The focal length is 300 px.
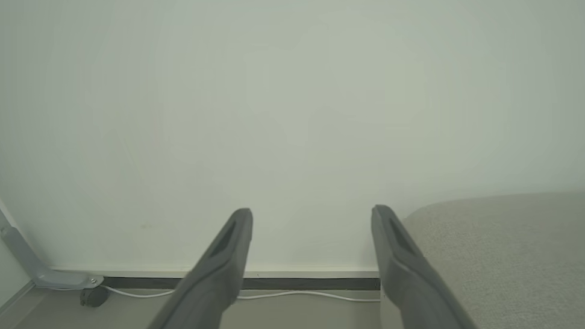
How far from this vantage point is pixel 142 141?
655 millimetres

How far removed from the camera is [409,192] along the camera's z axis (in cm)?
61.6

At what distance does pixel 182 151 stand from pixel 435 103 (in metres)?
0.515

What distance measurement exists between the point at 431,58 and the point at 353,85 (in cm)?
13.7

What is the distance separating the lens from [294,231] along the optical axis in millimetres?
704

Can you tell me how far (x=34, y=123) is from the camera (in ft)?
2.203

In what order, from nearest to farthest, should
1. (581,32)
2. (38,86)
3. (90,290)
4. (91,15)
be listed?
1. (581,32)
2. (91,15)
3. (38,86)
4. (90,290)

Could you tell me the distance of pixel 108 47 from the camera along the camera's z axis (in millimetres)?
577

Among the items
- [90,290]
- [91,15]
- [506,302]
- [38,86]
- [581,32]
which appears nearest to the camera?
[506,302]

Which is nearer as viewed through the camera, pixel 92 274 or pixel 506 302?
pixel 506 302

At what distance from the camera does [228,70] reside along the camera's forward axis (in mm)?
563

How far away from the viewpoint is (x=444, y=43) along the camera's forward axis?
0.489m

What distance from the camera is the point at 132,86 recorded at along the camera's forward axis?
0.603 m

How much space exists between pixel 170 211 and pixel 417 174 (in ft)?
1.897

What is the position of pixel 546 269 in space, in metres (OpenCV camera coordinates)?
(0.260, 0.107, 0.278)

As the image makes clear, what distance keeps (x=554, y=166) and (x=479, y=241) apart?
0.357 meters

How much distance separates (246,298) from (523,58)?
789mm

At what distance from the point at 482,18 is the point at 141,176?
736 mm

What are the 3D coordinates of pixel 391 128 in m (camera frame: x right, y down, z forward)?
(0.188, -0.070, 0.564)

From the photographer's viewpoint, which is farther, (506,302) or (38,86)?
(38,86)

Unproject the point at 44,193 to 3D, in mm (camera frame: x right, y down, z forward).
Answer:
(-627, 74, 757)

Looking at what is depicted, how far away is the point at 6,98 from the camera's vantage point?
0.653 meters

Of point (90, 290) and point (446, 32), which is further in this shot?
point (90, 290)
